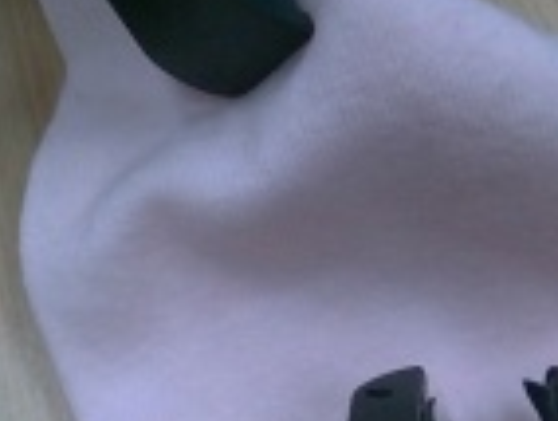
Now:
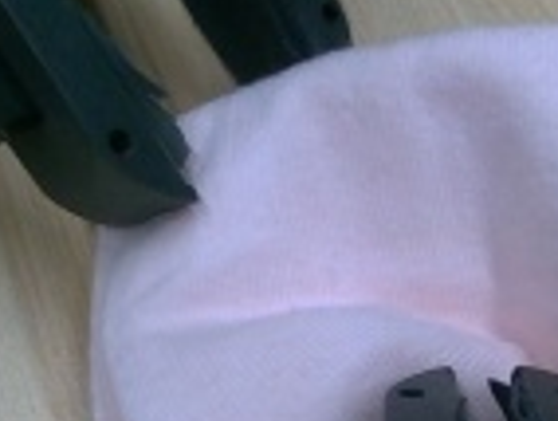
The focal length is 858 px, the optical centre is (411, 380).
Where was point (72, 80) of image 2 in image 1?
moved
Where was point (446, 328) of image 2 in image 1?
out of view
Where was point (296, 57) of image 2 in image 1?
moved
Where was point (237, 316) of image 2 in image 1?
out of view
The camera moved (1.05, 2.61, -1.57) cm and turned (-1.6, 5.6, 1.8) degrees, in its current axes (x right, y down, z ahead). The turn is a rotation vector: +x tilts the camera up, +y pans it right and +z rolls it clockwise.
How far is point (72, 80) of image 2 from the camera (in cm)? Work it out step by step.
In image 1: it moved, so can't triangulate
Depth: about 10.2 cm
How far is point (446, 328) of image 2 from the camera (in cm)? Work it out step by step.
In image 1: out of view, so can't triangulate
Depth: about 10.0 cm
